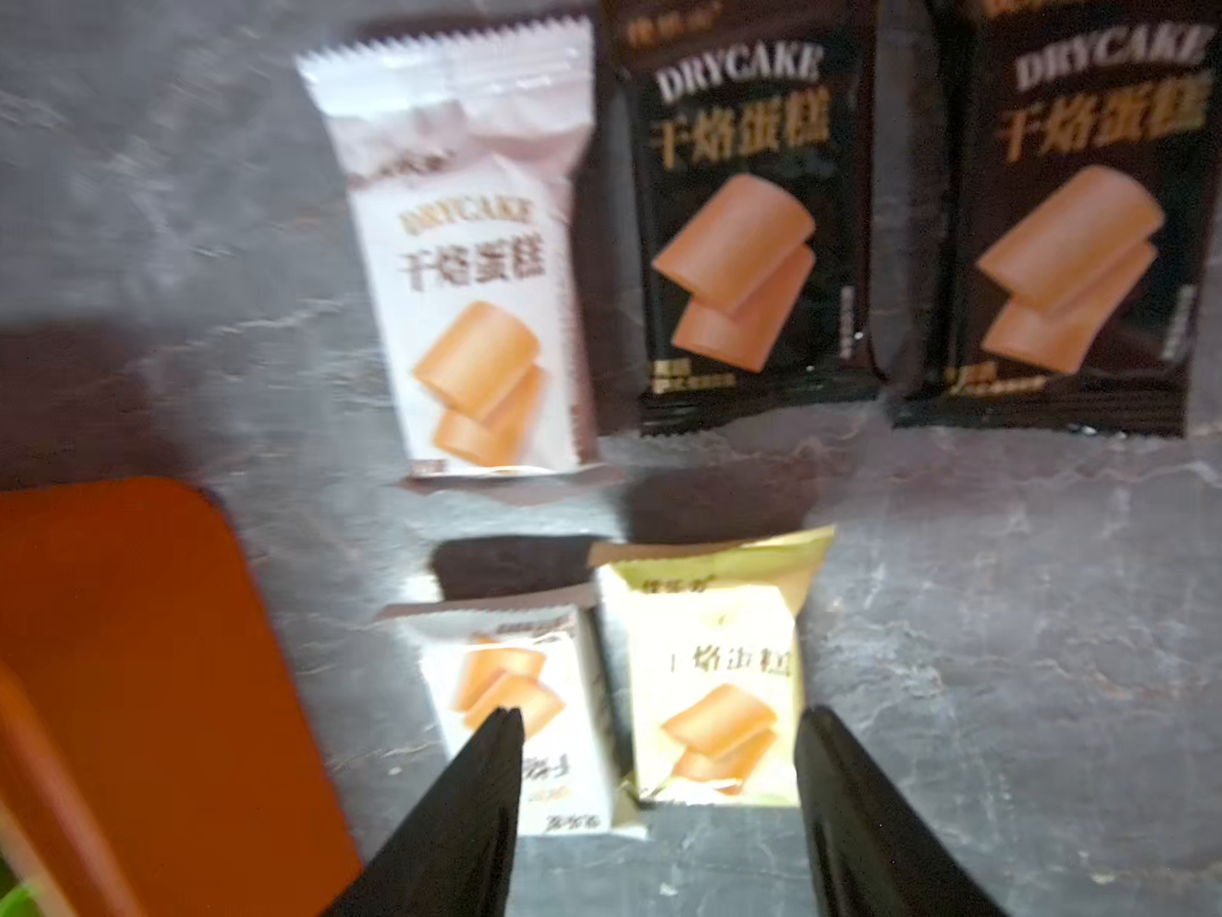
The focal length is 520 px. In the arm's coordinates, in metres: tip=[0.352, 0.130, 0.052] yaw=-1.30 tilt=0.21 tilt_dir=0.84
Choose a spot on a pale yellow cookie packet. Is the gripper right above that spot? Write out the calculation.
Pale yellow cookie packet: at (711, 674)
Spot straight below the gripper: (670, 639)
Gap right in the picture ~ 0.010 m
Gap up in the picture ~ -0.009 m
Picture right, in the arm's axes = (cos(yaw), sin(yaw)) = (cos(-1.30), sin(-1.30)) = (0.267, -0.964)
Picture up, in the arm's axes = (-sin(yaw), cos(yaw)) = (0.964, 0.267)
Move = gap right * picture right + gap up * picture up = 0.010 * (0.267, -0.964) + (-0.009) * (0.964, 0.267) = (-0.006, -0.012) m
Goal = tip + move = (0.352, 0.130) + (-0.006, -0.012) = (0.346, 0.118) m
Distance to move = sqrt((-0.006)**2 + (-0.012)**2) = 0.013 m
Lined up (within 0.02 m)? 0.013 < 0.02, so yes
